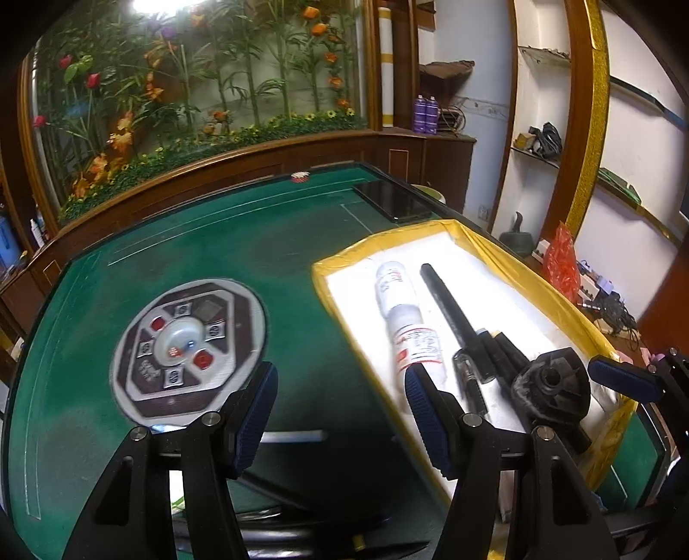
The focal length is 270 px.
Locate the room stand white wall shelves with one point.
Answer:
(536,94)

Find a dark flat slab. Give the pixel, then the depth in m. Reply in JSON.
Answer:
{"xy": [393, 200], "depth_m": 0.426}

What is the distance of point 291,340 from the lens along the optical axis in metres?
0.23

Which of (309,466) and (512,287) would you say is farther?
(512,287)

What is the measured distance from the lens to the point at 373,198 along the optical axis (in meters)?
0.44

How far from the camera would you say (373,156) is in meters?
1.27

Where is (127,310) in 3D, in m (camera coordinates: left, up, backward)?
(0.286, -0.018, -0.271)

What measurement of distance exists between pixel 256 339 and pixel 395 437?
0.486 feet

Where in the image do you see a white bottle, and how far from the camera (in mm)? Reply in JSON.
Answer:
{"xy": [415, 340], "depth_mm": 183}

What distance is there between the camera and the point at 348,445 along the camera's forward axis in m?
0.17

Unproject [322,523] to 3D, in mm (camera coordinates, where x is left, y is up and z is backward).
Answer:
(11, -139, -119)

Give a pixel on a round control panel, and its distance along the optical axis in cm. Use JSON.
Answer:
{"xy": [189, 349], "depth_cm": 22.6}

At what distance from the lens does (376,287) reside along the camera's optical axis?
0.25 metres

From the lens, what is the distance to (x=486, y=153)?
120.6cm

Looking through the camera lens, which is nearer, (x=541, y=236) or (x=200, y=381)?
(x=200, y=381)

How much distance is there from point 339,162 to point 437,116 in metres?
0.60

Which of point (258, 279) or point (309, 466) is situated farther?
point (258, 279)

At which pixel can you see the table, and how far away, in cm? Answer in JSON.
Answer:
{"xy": [267, 241], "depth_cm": 36.3}

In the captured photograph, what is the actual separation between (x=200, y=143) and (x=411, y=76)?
3.775 ft

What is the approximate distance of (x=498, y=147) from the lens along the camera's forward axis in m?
1.11

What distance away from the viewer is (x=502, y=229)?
1176mm

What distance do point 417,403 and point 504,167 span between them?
1.27 m
